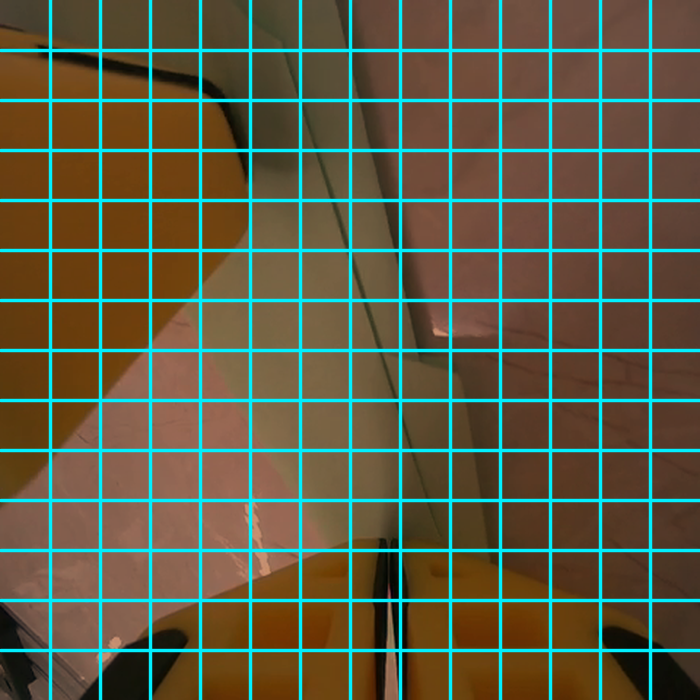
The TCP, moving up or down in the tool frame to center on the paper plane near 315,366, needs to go three centimetres up.
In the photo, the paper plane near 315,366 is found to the left of the gripper.
